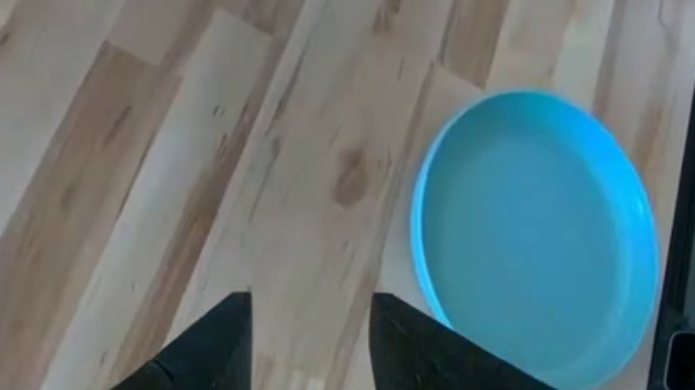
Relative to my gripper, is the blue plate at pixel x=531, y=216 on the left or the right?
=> right
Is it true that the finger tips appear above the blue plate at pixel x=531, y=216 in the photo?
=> no
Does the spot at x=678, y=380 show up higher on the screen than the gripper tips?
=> no
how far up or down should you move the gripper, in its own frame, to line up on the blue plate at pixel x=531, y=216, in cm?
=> down by 6.1
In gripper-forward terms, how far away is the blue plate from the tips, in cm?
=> 23.8
